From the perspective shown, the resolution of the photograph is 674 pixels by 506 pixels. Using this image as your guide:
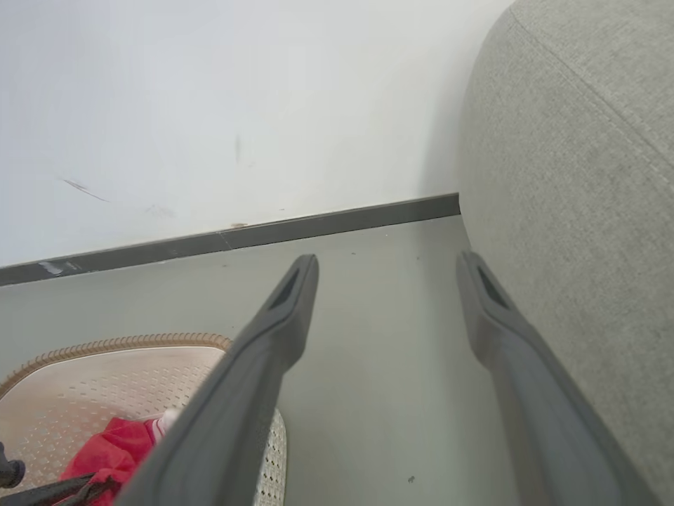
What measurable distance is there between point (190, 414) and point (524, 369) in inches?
2.49

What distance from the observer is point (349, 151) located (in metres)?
0.473

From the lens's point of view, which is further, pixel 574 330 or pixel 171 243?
pixel 171 243

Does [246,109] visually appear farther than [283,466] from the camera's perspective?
Yes

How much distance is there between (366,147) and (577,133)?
0.329m

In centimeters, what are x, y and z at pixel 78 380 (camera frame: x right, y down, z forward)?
(-27.8, 13.8, 39.4)

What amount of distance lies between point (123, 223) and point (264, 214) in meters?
0.238

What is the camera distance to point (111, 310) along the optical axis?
2.010 feet

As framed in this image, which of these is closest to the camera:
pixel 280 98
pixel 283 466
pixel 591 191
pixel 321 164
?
pixel 591 191

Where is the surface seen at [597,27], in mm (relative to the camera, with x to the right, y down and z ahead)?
(140, -123, 169)

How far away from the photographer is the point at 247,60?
387mm

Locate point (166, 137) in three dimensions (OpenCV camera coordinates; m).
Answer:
(-0.221, -0.151, 0.469)

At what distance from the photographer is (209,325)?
21.16 inches

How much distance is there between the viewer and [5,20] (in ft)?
1.193

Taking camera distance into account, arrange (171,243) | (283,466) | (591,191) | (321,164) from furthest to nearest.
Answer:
(171,243) > (321,164) > (283,466) > (591,191)

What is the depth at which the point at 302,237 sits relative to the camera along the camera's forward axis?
0.608 meters

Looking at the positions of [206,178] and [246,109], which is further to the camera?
[206,178]

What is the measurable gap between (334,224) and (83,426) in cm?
41.7

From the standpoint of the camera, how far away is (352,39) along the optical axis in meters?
0.363

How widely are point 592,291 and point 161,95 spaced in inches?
18.57

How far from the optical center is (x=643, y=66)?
0.451ft

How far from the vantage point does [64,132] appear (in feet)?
1.537

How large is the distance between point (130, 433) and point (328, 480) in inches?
9.28
